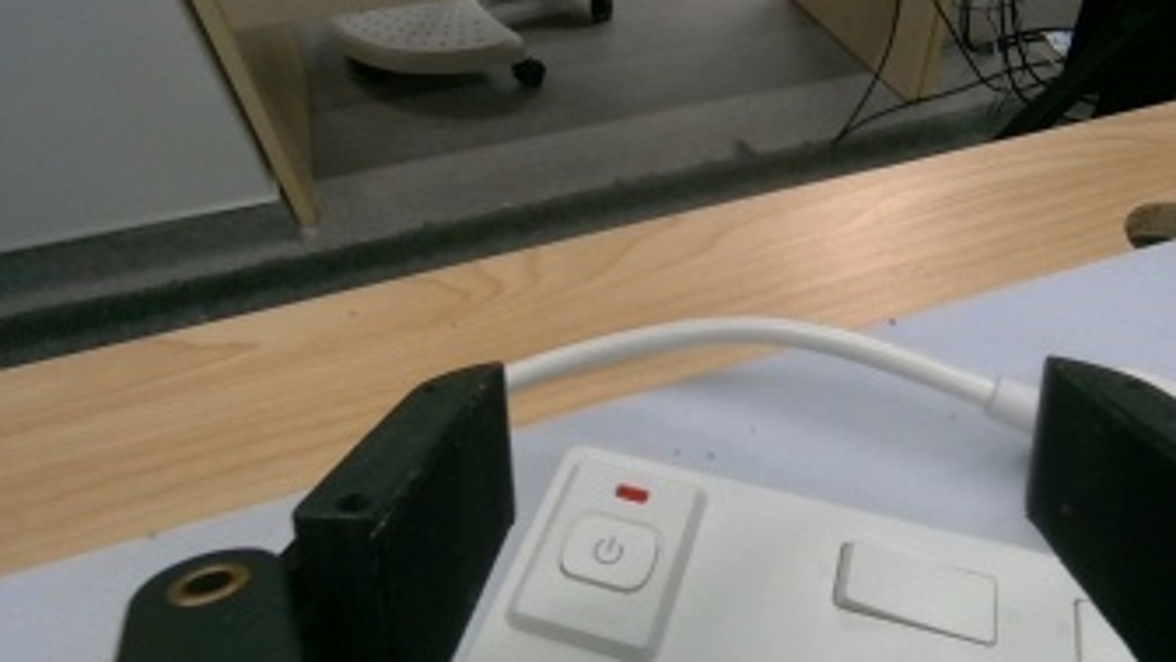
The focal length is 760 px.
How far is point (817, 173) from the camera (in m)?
1.40
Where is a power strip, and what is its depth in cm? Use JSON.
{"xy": [743, 635], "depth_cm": 13.9}
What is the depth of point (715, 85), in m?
1.62
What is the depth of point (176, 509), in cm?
21.1
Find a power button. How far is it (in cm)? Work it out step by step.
Position in the image: (610, 551)
Endpoints: (568, 541), (652, 564)
Apparent size = sqrt((652 - 568)^2 + (564 - 541)^2) = 87 px
Actual size: about 1.7 cm
Depth = focal length * actual size / apparent size = 760 * 1.7 / 87 = 14.9 cm
